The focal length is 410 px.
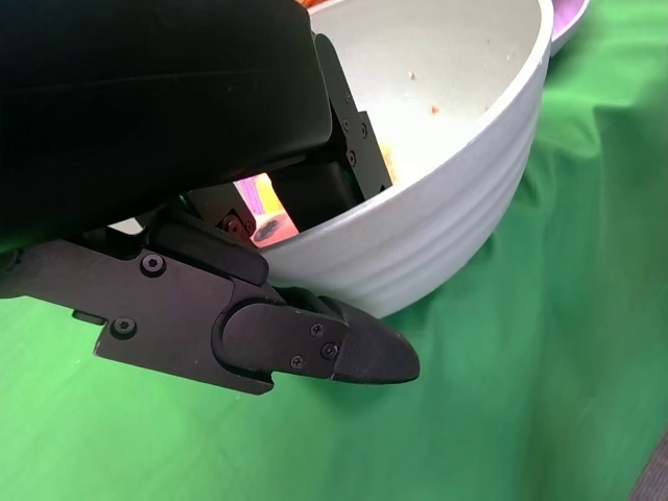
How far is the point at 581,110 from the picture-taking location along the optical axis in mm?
230

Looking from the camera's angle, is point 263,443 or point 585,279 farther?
point 585,279

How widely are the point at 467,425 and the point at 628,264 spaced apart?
6.89 inches

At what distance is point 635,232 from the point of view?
0.26m

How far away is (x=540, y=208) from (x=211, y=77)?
18.3cm

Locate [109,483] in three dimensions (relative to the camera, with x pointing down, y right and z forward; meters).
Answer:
(0.108, -0.108, 0.187)

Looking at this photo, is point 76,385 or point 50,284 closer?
point 50,284

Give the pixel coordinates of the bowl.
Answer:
(438, 219)

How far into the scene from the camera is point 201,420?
0.627 ft

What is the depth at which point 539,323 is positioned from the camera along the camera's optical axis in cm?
19.8

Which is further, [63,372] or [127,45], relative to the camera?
[63,372]

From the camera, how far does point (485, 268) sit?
0.19 metres

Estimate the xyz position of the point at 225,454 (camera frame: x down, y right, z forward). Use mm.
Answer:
(88, -50, 176)

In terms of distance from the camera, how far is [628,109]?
223 mm

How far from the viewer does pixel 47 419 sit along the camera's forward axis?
0.23 metres

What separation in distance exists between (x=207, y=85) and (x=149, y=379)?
0.637 ft

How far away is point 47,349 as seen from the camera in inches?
10.77

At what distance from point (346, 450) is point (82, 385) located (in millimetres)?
171
